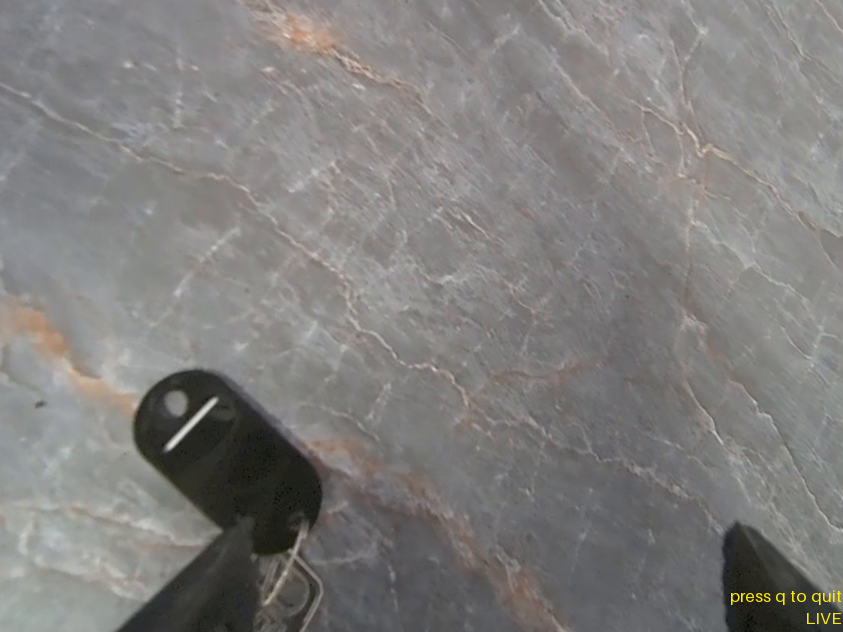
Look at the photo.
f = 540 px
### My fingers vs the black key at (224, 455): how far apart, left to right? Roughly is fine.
The lateral move that lines the hand up with the black key at (224, 455) is 61 millimetres left.

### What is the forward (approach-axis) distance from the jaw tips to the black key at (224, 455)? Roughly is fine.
To be level with the black key at (224, 455), the gripper must still advance 33 millimetres.

